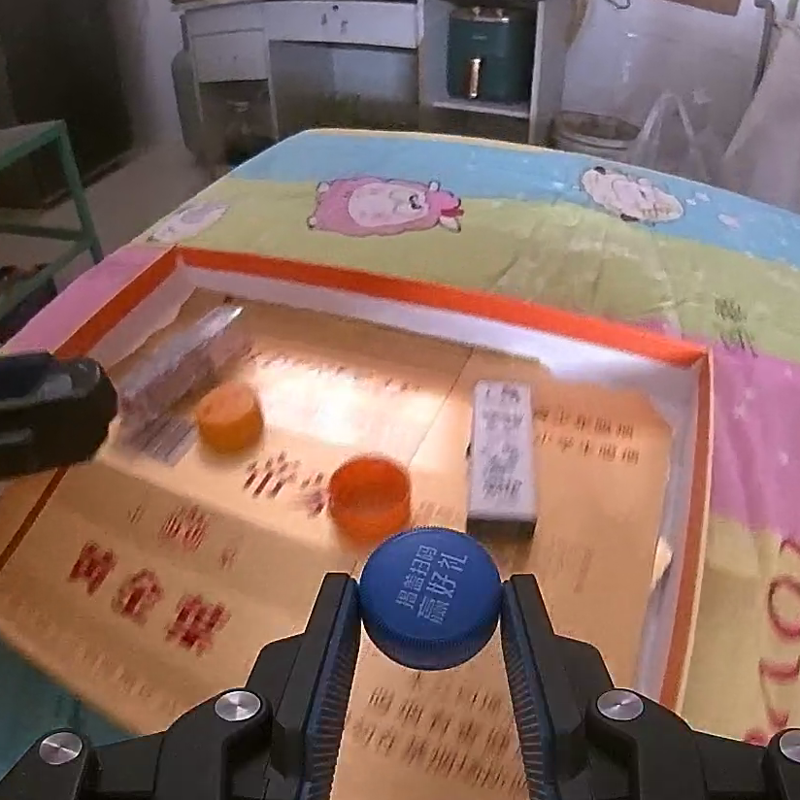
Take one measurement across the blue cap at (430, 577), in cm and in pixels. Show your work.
Physical span ≈ 3.0 cm
Edge pixels: (430, 526), (430, 671)
Span in pixels = 671 − 526 = 145 px
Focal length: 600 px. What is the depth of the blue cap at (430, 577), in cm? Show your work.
Distance = focal length × physical span ÷ span in pixels = 600 × 3.0 ÷ 145 = 12.4 cm
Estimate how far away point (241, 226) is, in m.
0.40
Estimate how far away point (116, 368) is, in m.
0.29
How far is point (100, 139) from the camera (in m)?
2.18
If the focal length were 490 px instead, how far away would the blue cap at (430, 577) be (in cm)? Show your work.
Distance = focal length × physical span ÷ span in pixels = 490 × 3.0 ÷ 145 = 10.1 cm
